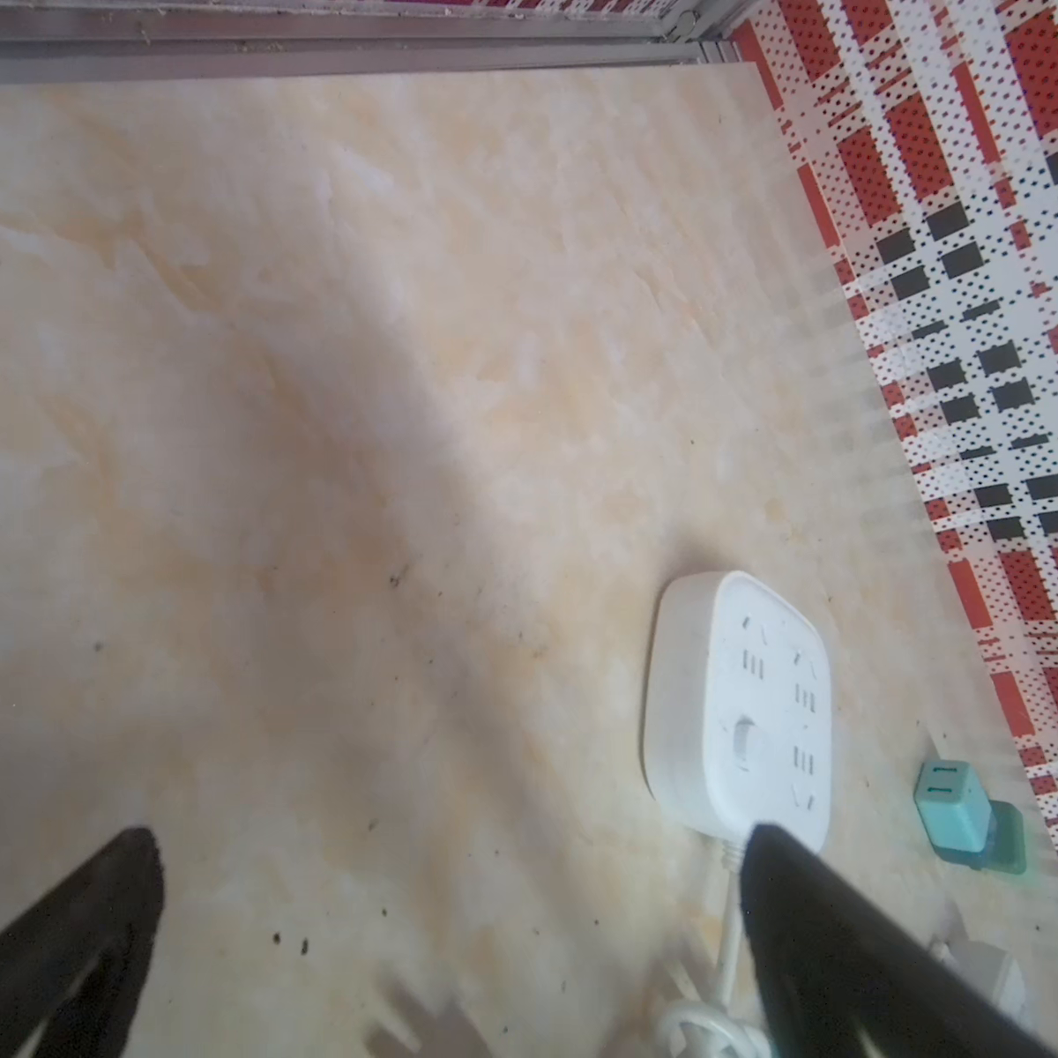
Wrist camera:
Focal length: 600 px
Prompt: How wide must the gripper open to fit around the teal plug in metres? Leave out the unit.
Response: 0.046

